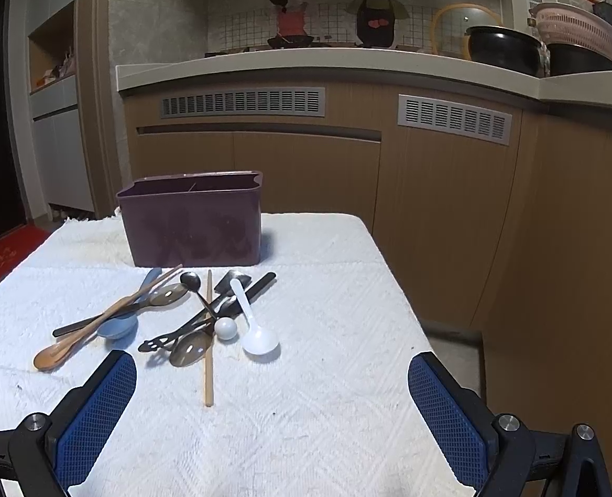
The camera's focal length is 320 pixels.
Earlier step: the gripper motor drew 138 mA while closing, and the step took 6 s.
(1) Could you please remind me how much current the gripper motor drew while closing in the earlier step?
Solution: 138 mA
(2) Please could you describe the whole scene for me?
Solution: This looks like a kitchen, with wooden cabinets and a pale countertop in the background. In front is a surface covered with a white textured cloth, with a pile of spoons and other utensils lying near a purple container. Two gripper fingers with blue pads reach in from the bottom corners.
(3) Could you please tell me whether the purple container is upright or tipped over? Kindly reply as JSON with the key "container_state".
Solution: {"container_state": "upright"}
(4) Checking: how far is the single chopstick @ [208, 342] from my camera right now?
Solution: 28.5 cm
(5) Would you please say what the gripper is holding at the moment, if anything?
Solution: The gripper isn't holding anything; its blue-padded fingers are apart and empty.
